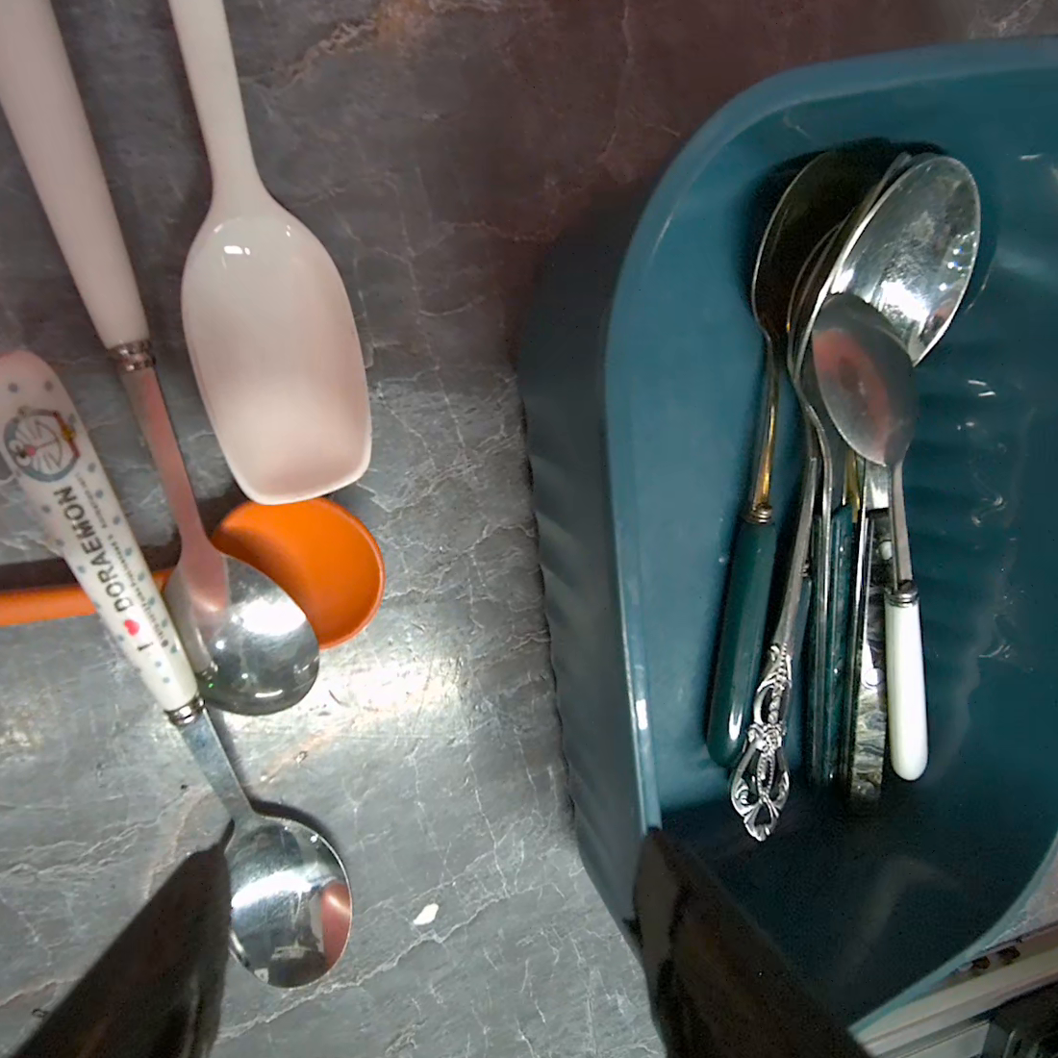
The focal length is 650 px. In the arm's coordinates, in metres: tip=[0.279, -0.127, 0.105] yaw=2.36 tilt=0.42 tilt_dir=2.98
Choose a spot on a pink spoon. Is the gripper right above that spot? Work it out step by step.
Pink spoon: at (268, 359)
Spot straight below the gripper: (334, 649)
Error right in the picture ~ -0.012 m
Error up in the picture ~ 0.069 m
Picture right, in the arm's axes = (cos(yaw), sin(yaw)) = (cos(2.36), sin(2.36)) = (-0.710, 0.704)
Picture up, in the arm's axes = (-sin(yaw), cos(yaw)) = (-0.704, -0.710)
Move = error right * picture right + error up * picture up = -0.012 * (-0.710, 0.704) + 0.069 * (-0.704, -0.710) = (-0.040, -0.057) m
Goal = tip + move = (0.279, -0.127) + (-0.040, -0.057) = (0.239, -0.184) m
Distance to move = sqrt((-0.040)**2 + (-0.057)**2) = 0.070 m
Lined up (within 0.02 m)? 0.070 >= 0.02, so no
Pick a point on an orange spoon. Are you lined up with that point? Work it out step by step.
Orange spoon: at (302, 556)
Spot straight below the gripper: (334, 649)
Error right in the picture ~ -0.007 m
Error up in the picture ~ 0.024 m
Picture right, in the arm's axes = (cos(yaw), sin(yaw)) = (cos(2.36), sin(2.36)) = (-0.710, 0.704)
Picture up, in the arm's axes = (-sin(yaw), cos(yaw)) = (-0.704, -0.710)
Move = error right * picture right + error up * picture up = -0.007 * (-0.710, 0.704) + 0.024 * (-0.704, -0.710) = (-0.012, -0.022) m
Goal = tip + move = (0.279, -0.127) + (-0.012, -0.022) = (0.267, -0.149) m
Distance to move = sqrt((-0.012)**2 + (-0.022)**2) = 0.025 m
Lined up (within 0.02 m)? 0.025 >= 0.02, so no
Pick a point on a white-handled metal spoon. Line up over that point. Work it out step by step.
White-handled metal spoon: at (163, 440)
Spot straight below the gripper: (334, 649)
Error right in the picture ~ -0.036 m
Error up in the picture ~ 0.052 m
Picture right, in the arm's axes = (cos(yaw), sin(yaw)) = (cos(2.36), sin(2.36)) = (-0.710, 0.704)
Picture up, in the arm's axes = (-sin(yaw), cos(yaw)) = (-0.704, -0.710)
Move = error right * picture right + error up * picture up = -0.036 * (-0.710, 0.704) + 0.052 * (-0.704, -0.710) = (-0.011, -0.062) m
Goal = tip + move = (0.279, -0.127) + (-0.011, -0.062) = (0.268, -0.189) m
Distance to move = sqrt((-0.011)**2 + (-0.062)**2) = 0.063 m
Lined up before moving (within 0.02 m)? 0.063 >= 0.02, so no
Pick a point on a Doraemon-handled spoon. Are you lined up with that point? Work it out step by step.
Doraemon-handled spoon: at (100, 537)
Spot straight below the gripper: (334, 649)
Error right in the picture ~ -0.049 m
Error up in the picture ~ 0.036 m
Picture right, in the arm's axes = (cos(yaw), sin(yaw)) = (cos(2.36), sin(2.36)) = (-0.710, 0.704)
Picture up, in the arm's axes = (-sin(yaw), cos(yaw)) = (-0.704, -0.710)
Move = error right * picture right + error up * picture up = -0.049 * (-0.710, 0.704) + 0.036 * (-0.704, -0.710) = (0.009, -0.060) m
Goal = tip + move = (0.279, -0.127) + (0.009, -0.060) = (0.288, -0.187) m
Distance to move = sqrt(0.009**2 + (-0.060)**2) = 0.061 m
Lined up (within 0.02 m)? 0.061 >= 0.02, so no
